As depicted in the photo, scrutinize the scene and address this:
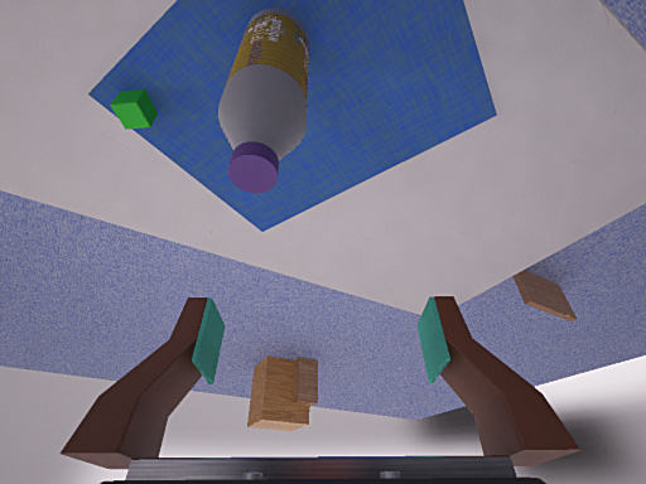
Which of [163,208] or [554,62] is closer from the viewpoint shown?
[554,62]

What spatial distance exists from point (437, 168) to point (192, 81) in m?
0.318

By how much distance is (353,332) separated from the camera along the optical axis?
9.408ft

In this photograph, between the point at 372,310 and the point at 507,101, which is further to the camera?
the point at 372,310

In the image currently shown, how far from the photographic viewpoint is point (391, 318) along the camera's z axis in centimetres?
267.0

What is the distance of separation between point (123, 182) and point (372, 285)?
0.472 metres

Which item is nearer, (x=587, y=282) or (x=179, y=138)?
(x=179, y=138)

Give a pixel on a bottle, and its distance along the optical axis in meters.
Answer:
(265,98), 0.215 meters

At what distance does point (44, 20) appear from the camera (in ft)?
1.026

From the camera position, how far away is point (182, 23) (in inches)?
12.33

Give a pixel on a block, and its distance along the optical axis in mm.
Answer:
(134, 109), 348 mm

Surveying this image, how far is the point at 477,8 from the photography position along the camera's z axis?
1.013 ft

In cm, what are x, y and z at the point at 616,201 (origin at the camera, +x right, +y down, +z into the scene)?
(44.3, -6.2, 50.4)

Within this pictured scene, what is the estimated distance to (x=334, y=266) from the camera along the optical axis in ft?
2.067

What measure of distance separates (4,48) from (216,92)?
0.670ft

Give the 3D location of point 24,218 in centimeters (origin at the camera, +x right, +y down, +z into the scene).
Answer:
(-155.0, -12.1, 173.3)

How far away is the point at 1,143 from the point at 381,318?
2.525 m

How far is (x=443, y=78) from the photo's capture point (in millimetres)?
356

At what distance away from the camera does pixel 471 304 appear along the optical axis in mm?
2506
